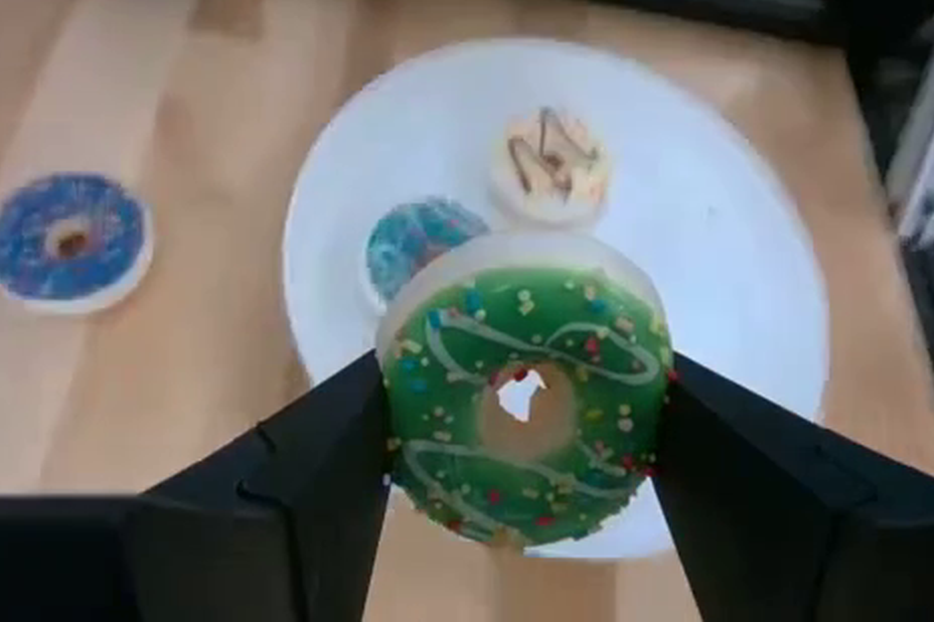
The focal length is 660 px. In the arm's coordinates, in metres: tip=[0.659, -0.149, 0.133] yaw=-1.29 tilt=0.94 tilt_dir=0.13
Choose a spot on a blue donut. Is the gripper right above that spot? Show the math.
Blue donut: pixel (413, 240)
Where the gripper would land: (523, 380)
Gap right in the image ≈ -0.010 m
Gap up in the image ≈ 0.089 m
Image right, in the arm's axes = (cos(yaw), sin(yaw)) = (cos(-1.29), sin(-1.29)) = (0.277, -0.961)
Image up, in the arm's axes = (-sin(yaw), cos(yaw)) = (0.961, 0.277)
Move = gap right × image right + gap up × image up = -0.010 × (0.277, -0.961) + 0.089 × (0.961, 0.277) = (0.083, 0.034) m
Target = tip + move = (0.659, -0.149) + (0.083, 0.034) = (0.742, -0.115) m
Distance to move = √(0.083² + 0.034²) = 0.090 m
Lined up (within 0.02 m)? 0.090 ≥ 0.02, so no
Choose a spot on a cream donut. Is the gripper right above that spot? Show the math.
Cream donut: pixel (550, 160)
Where the gripper would land: (523, 380)
Gap right in the image ≈ 0.042 m
Gap up in the image ≈ 0.131 m
Image right, in the arm's axes = (cos(yaw), sin(yaw)) = (cos(-1.29), sin(-1.29)) = (0.277, -0.961)
Image up, in the arm's axes = (-sin(yaw), cos(yaw)) = (0.961, 0.277)
Move = gap right × image right + gap up × image up = 0.042 × (0.277, -0.961) + 0.131 × (0.961, 0.277) = (0.138, -0.004) m
Target = tip + move = (0.659, -0.149) + (0.138, -0.004) = (0.797, -0.153) m
Distance to move = √(0.138² + (-0.004)²) = 0.138 m
Lined up (within 0.02 m)? 0.138 ≥ 0.02, so no
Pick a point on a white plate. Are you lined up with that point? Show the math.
White plate: pixel (721, 280)
Where the gripper would land: (523, 380)
Gap right in the image ≈ 0.113 m
Gap up in the image ≈ 0.091 m
Image right, in the arm's axes = (cos(yaw), sin(yaw)) = (cos(-1.29), sin(-1.29)) = (0.277, -0.961)
Image up, in the arm's axes = (-sin(yaw), cos(yaw)) = (0.961, 0.277)
Move = gap right × image right + gap up × image up = 0.113 × (0.277, -0.961) + 0.091 × (0.961, 0.277) = (0.119, -0.083) m
Target = tip + move = (0.659, -0.149) + (0.119, -0.083) = (0.778, -0.232) m
Distance to move = √(0.119² + (-0.083)²) = 0.145 m
Lined up (within 0.02 m)? 0.145 ≥ 0.02, so no
